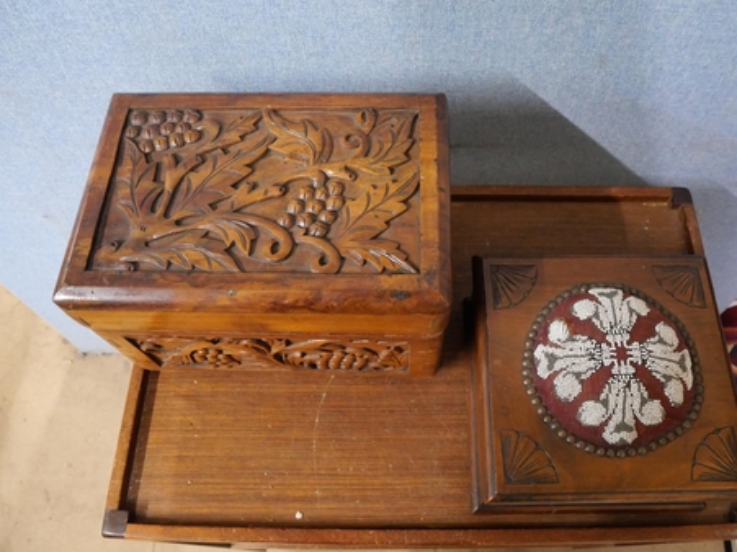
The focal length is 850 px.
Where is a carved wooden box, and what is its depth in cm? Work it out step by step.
Position in the image: (267, 232)
Edges: (74, 235), (446, 229)
Size in pixels = √((446 - 74)² + (235 - 229)²) = 372 px
Physical size ≈ 34.0 cm
Depth = focal length × physical size / size in pixels = 850 × 34.0 / 372 = 77.7 cm
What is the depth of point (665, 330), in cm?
81.1
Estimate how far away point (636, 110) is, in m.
0.914
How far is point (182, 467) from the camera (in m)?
0.858
